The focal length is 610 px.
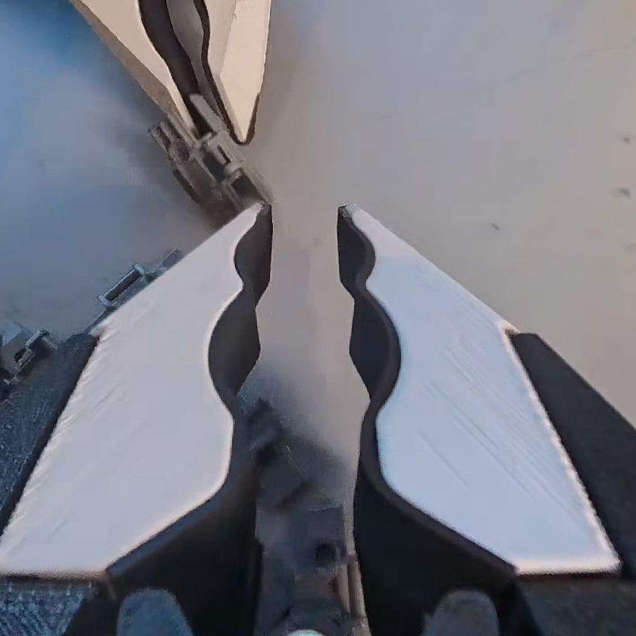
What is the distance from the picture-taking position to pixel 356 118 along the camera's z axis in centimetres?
19.7

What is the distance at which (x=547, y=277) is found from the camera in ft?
0.59

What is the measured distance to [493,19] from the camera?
209mm

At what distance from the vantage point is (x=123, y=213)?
187 millimetres

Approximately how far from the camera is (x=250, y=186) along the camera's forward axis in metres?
0.18
